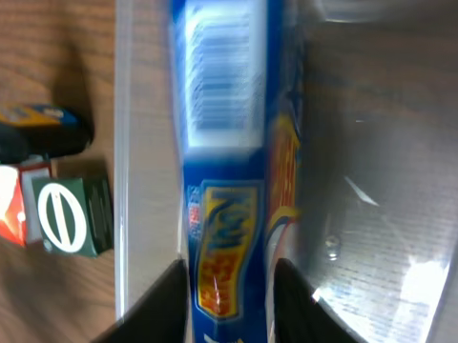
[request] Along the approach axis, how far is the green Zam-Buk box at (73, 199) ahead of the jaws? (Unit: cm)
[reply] approximately 12.7 centimetres
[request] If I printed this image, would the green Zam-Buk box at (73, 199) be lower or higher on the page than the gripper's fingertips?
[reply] higher
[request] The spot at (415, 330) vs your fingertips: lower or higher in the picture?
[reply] lower
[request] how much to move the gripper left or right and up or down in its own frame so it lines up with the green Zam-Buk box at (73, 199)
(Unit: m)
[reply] 0.118 metres to the left / 0.044 metres down
